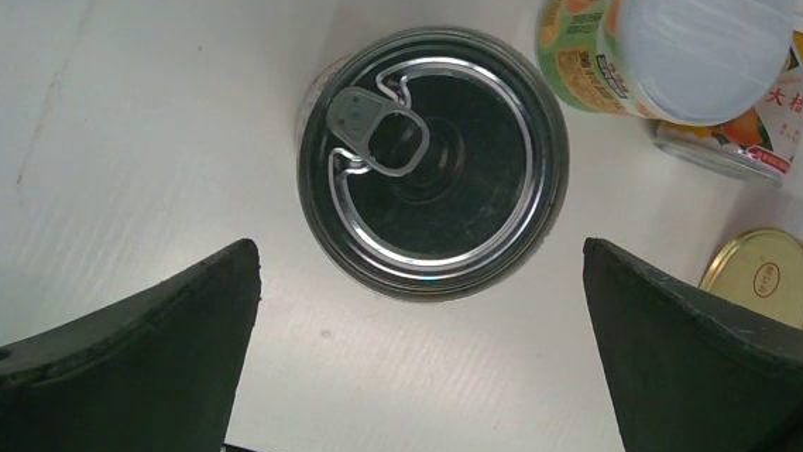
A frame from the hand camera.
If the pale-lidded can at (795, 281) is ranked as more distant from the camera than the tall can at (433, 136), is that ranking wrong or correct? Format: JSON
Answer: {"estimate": "correct"}
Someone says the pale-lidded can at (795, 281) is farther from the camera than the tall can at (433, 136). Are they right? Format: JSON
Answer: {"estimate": "yes"}
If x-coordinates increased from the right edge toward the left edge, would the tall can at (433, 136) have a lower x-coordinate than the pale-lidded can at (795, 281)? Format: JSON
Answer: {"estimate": "no"}
